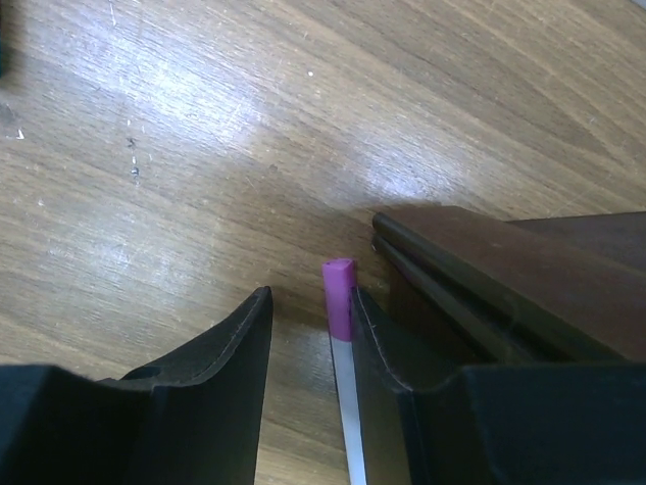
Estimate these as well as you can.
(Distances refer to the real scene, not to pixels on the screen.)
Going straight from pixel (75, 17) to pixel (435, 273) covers 13.8 cm.
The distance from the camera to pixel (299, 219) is 15.2 cm.
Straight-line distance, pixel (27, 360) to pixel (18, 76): 10.1 cm.
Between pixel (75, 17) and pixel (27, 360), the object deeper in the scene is pixel (27, 360).
